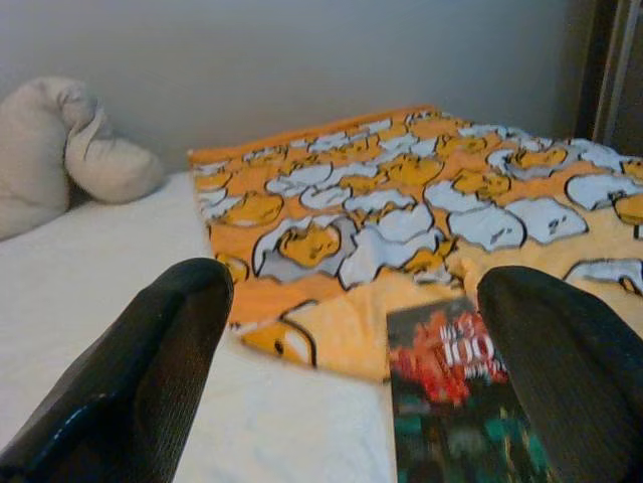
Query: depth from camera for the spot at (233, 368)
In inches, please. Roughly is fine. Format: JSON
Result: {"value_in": 18}
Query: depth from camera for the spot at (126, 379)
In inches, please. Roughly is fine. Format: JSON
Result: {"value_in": 2}
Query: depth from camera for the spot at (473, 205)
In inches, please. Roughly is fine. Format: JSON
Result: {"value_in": 27}
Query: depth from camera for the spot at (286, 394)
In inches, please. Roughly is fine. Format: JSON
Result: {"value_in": 16}
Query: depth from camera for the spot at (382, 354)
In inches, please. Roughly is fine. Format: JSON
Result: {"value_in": 16}
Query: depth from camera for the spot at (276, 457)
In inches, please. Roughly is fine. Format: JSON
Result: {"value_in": 14}
